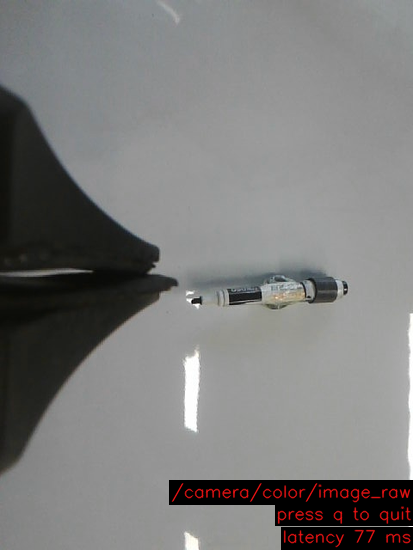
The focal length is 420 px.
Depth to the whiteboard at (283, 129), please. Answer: About 38.0 cm
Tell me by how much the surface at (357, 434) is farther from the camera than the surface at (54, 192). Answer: About 33.2 cm
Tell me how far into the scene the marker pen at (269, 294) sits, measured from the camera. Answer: About 35.2 cm
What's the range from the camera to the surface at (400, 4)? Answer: About 39.4 cm
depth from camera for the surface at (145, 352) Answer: About 37.0 cm
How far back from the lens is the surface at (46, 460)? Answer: About 36.1 cm
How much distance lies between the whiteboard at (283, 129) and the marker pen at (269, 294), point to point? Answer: About 15.1 cm
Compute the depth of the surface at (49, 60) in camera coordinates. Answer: About 35.9 cm
